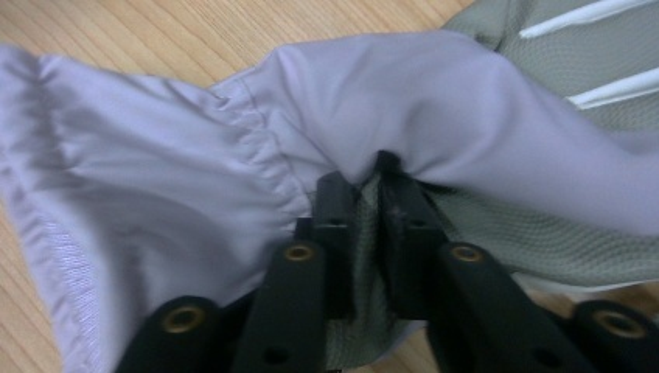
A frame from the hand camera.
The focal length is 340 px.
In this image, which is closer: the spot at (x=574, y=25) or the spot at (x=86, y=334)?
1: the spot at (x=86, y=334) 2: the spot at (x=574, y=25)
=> 1: the spot at (x=86, y=334)
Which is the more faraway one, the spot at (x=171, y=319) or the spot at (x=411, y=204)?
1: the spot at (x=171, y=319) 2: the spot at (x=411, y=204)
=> 2: the spot at (x=411, y=204)
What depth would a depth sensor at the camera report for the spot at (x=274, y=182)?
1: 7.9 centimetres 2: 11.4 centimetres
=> 2: 11.4 centimetres
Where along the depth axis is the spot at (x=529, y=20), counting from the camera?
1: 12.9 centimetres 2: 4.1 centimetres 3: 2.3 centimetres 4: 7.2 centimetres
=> 1: 12.9 centimetres
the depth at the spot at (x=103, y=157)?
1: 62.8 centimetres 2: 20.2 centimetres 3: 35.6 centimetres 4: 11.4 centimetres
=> 4: 11.4 centimetres
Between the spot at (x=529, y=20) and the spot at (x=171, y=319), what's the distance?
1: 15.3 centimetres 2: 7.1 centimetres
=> 1: 15.3 centimetres
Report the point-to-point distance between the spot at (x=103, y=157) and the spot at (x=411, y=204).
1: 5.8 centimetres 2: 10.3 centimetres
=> 2: 10.3 centimetres
